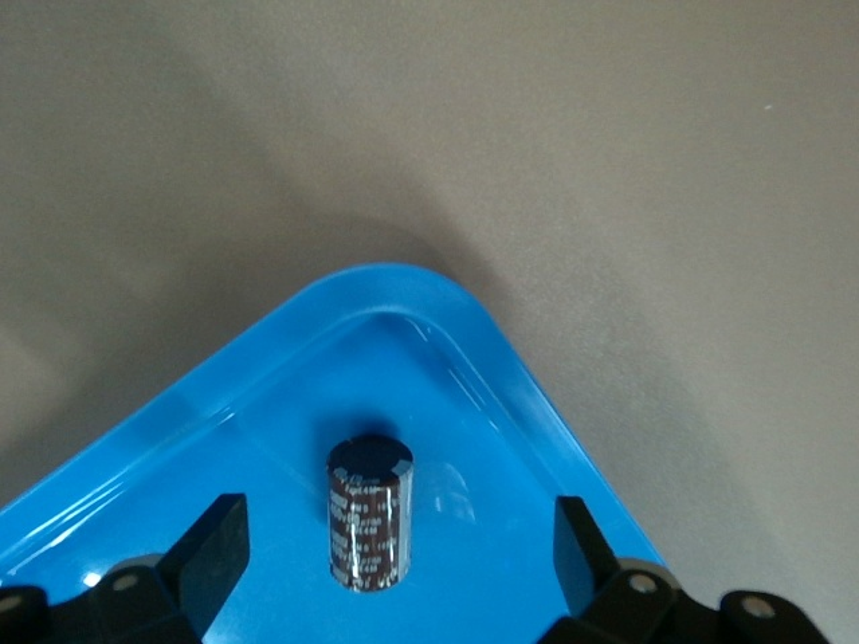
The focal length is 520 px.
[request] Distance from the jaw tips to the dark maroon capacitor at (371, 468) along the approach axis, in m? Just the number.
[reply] 0.009
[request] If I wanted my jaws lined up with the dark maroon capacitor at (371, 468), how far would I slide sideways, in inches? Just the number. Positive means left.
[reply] +0.4
